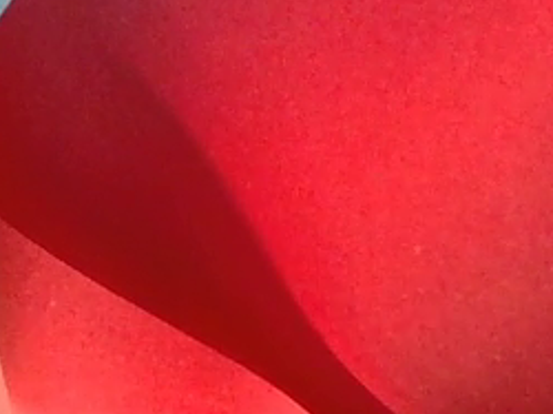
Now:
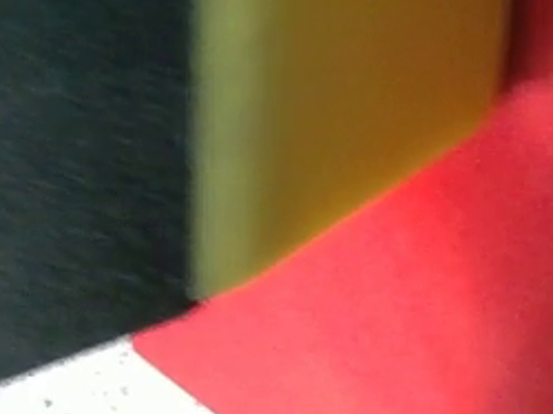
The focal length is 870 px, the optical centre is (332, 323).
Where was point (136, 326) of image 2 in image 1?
moved
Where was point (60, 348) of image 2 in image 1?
moved
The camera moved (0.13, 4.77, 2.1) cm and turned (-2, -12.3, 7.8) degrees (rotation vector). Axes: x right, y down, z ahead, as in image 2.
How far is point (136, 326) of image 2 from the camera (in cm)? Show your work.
Match in image 1: it moved, so can't triangulate
Estimated depth ≈ 6.2 cm
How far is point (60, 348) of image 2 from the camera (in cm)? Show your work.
Match in image 1: it moved, so can't triangulate
Estimated depth ≈ 6.2 cm
